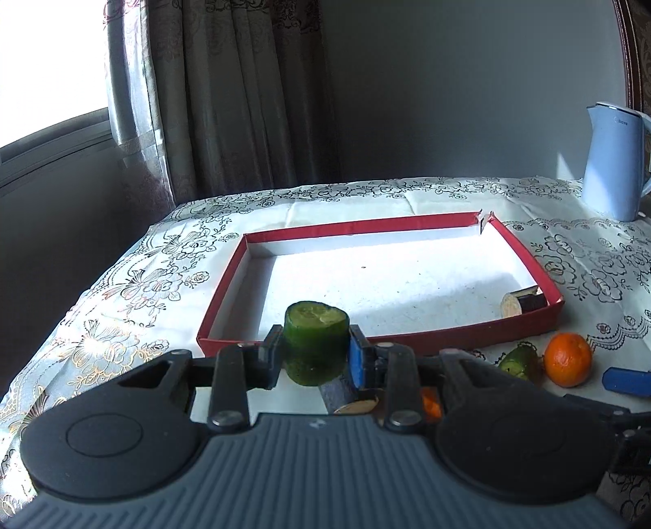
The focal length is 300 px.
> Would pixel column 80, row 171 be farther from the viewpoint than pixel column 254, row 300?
yes
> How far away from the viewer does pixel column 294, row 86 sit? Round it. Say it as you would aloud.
one hundred two centimetres
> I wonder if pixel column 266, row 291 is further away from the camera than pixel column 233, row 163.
no
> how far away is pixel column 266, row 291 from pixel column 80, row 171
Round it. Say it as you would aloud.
sixty-five centimetres
